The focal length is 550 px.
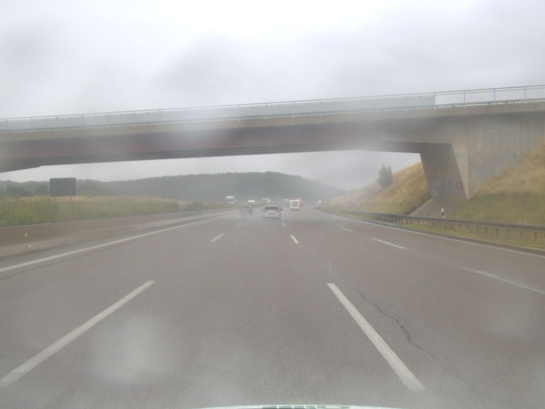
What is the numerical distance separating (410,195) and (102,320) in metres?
59.3

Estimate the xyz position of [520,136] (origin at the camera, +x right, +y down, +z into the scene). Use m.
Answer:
(19.62, -5.13, 43.24)

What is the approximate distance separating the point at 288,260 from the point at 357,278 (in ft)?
12.5

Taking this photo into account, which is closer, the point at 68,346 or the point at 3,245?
the point at 68,346

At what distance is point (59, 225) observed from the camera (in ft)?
63.9

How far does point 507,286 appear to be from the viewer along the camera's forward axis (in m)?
10.6

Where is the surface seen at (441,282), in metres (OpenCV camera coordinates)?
(3.46, 1.51, 11.22)

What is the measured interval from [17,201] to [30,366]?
14.6 m

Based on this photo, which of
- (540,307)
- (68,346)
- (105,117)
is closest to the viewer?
(68,346)

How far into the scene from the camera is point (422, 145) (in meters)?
46.9

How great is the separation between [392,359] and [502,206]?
32.6 meters

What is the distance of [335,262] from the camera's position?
49.0 feet

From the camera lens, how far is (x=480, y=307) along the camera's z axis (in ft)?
27.1

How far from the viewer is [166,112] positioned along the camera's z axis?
46.1 meters

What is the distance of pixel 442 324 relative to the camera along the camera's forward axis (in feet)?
22.9

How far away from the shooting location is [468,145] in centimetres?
4407

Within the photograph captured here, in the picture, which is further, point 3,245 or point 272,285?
point 3,245

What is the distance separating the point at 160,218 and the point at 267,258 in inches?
885

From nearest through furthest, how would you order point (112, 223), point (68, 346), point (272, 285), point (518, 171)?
point (68, 346)
point (272, 285)
point (112, 223)
point (518, 171)

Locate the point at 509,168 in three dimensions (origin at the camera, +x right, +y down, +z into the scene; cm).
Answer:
(1761, -257, 4066)

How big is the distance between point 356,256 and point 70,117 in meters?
37.1

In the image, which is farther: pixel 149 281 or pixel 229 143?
pixel 229 143

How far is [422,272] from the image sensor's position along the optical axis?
500 inches
